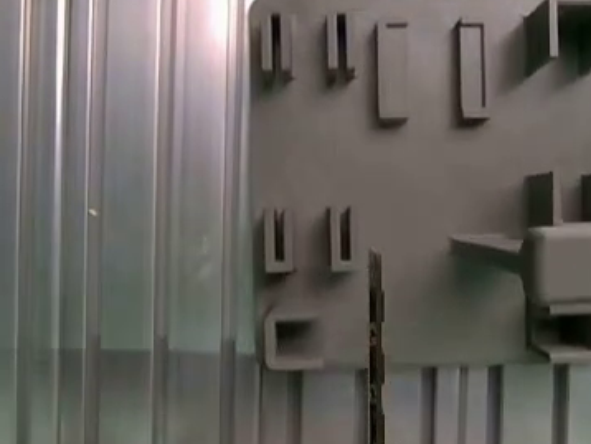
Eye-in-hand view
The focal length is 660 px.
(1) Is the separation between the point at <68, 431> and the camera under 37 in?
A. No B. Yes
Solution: B
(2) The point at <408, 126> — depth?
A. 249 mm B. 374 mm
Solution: B
